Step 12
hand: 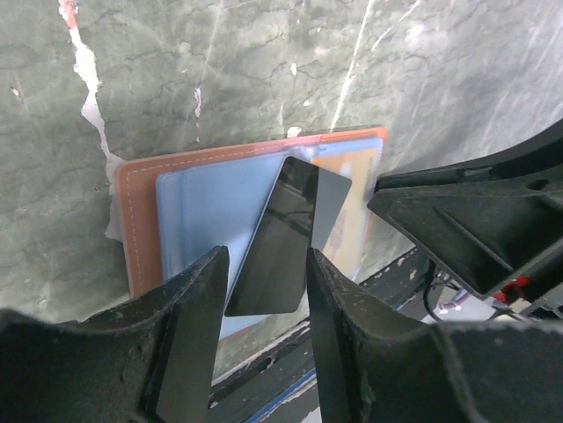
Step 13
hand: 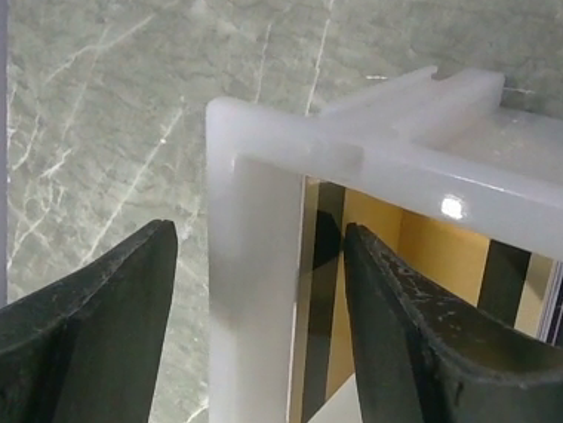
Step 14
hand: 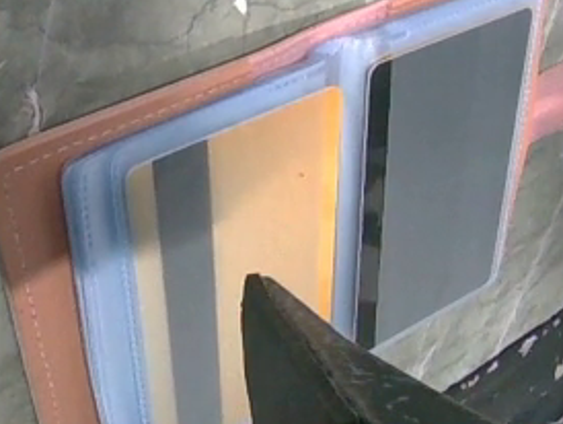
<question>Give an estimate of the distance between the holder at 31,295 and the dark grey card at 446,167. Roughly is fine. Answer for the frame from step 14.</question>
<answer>~11 cm</answer>
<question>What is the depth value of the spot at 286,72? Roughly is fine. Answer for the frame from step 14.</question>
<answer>~17 cm</answer>
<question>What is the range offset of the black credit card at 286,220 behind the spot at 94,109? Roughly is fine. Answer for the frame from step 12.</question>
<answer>~6 cm</answer>
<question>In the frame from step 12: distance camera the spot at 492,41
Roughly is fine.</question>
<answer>~26 cm</answer>
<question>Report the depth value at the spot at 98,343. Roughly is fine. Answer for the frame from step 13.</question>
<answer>~9 cm</answer>
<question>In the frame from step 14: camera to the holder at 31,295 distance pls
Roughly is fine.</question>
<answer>~15 cm</answer>
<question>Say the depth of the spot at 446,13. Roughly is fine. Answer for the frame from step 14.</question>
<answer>~19 cm</answer>
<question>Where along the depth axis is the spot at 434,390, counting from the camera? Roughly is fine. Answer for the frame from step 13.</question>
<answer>~6 cm</answer>
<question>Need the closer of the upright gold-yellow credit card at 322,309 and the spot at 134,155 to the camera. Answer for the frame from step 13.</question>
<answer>The upright gold-yellow credit card at 322,309</answer>
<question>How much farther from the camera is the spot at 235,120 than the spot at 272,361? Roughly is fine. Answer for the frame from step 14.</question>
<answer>~4 cm</answer>
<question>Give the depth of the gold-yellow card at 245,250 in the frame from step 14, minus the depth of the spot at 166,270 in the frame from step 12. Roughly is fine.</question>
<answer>3 cm</answer>
